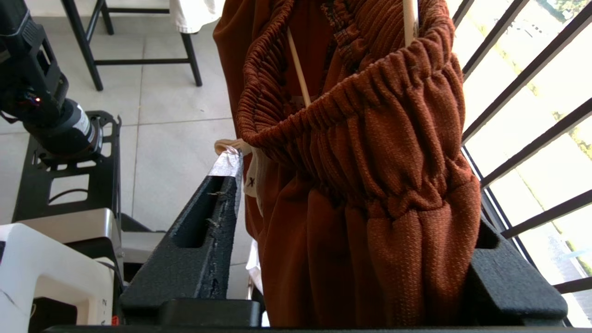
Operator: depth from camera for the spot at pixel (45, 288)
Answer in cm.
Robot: Its depth is about 34.7 centimeters.
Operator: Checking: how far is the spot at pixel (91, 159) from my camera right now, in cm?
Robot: The depth is 58.8 centimeters.
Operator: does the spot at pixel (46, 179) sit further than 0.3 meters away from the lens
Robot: yes
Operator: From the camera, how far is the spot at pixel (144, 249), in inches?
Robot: It's 29.4 inches away.
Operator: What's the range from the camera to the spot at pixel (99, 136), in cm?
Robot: The depth is 60.6 centimeters.
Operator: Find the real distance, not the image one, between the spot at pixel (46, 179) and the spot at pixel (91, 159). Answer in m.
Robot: Straight line: 0.080 meters.
